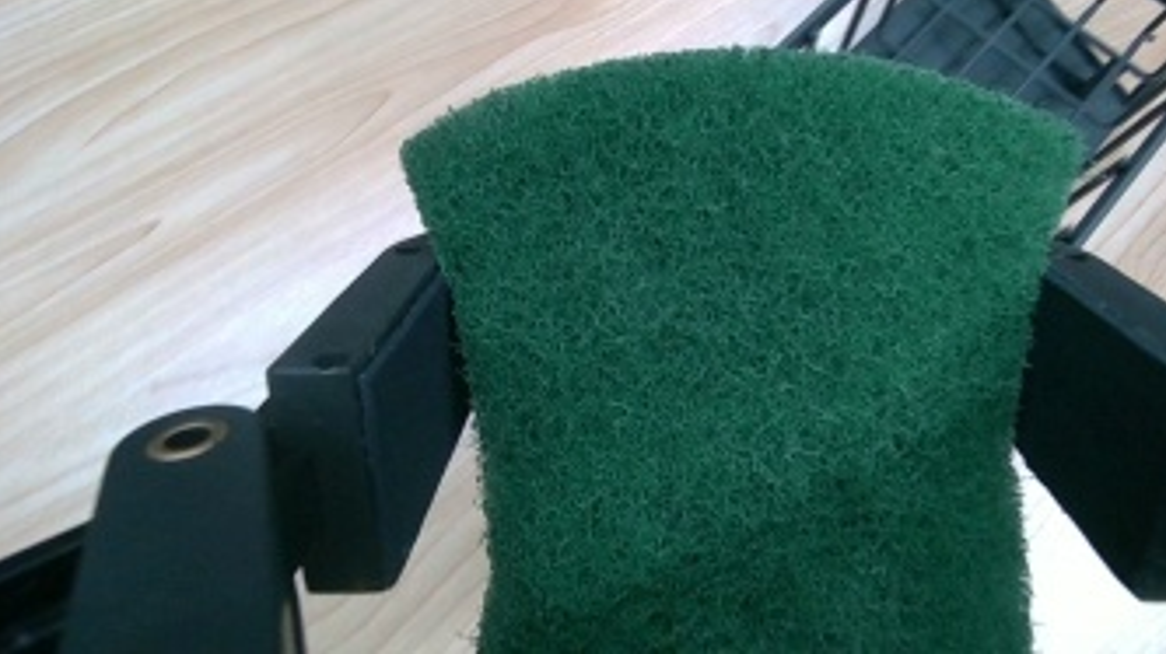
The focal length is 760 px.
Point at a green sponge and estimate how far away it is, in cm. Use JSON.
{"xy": [740, 225], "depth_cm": 7.1}
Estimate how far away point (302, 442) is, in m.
0.067
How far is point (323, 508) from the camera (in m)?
0.068
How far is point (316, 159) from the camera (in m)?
0.293
